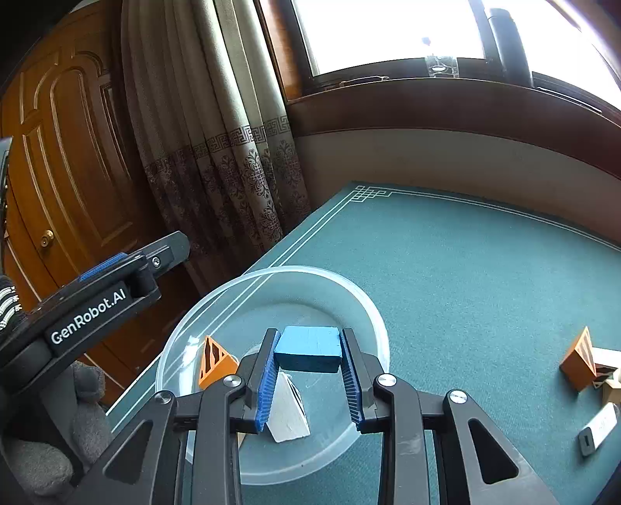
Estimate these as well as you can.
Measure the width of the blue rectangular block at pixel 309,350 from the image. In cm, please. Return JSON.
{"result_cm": 3.0}

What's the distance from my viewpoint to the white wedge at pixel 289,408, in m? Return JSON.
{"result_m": 0.158}

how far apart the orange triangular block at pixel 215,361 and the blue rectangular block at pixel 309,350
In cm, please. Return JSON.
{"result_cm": 13.3}

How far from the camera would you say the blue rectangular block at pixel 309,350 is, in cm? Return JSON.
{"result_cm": 10.4}

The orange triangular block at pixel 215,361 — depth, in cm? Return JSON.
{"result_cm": 19.4}

